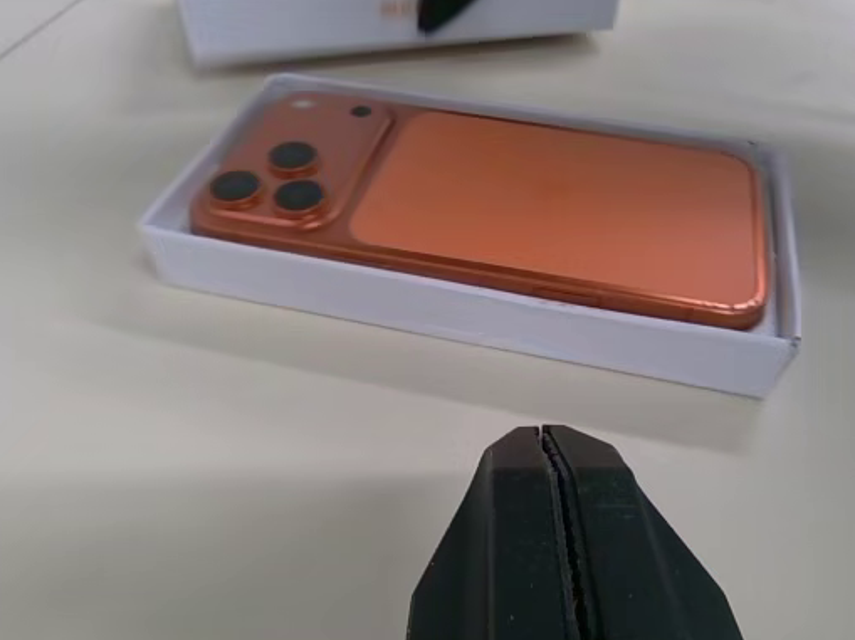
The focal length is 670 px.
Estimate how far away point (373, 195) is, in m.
0.182
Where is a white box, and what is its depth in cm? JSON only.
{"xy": [741, 361], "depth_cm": 15.9}
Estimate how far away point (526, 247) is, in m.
0.168
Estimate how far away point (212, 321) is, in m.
0.180
